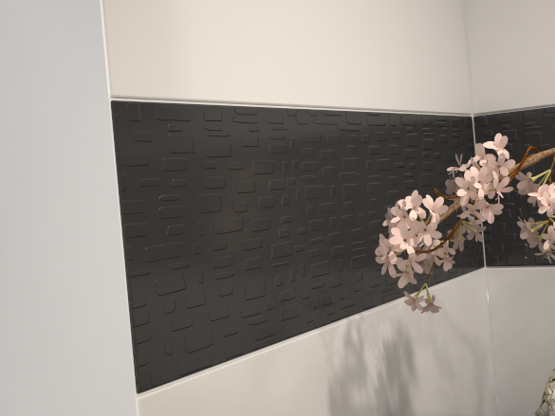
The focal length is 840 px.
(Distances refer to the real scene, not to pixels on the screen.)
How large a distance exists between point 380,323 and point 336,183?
22 cm

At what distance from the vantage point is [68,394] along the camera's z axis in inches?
33.5

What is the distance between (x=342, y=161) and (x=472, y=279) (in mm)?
473

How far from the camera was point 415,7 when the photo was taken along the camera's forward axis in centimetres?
134

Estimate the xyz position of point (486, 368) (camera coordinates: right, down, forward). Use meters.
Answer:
(0.37, 0.29, 1.50)

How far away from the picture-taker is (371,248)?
1.18m

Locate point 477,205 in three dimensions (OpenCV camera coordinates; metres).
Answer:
(0.25, 0.00, 1.02)

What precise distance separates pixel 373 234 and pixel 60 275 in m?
0.49

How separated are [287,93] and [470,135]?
0.58 meters

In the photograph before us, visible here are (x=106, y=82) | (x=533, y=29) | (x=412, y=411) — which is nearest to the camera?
(x=106, y=82)

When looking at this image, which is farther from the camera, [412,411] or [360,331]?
[412,411]

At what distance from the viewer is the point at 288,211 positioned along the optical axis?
3.34 ft

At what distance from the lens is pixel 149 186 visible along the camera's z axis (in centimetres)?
82

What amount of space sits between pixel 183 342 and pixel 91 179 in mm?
187

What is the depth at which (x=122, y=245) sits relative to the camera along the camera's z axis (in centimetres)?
80

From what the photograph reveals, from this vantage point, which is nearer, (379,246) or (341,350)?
(379,246)

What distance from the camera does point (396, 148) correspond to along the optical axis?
4.13ft

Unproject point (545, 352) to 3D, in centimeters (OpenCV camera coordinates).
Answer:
(47, 26, 148)

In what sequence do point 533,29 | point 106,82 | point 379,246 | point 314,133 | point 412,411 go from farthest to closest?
point 533,29 → point 412,411 → point 314,133 → point 379,246 → point 106,82

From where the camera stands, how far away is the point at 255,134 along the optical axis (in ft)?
3.19

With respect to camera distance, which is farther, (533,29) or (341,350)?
(533,29)

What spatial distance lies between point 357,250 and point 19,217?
46 centimetres

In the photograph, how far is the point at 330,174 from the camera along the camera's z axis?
1.10 m
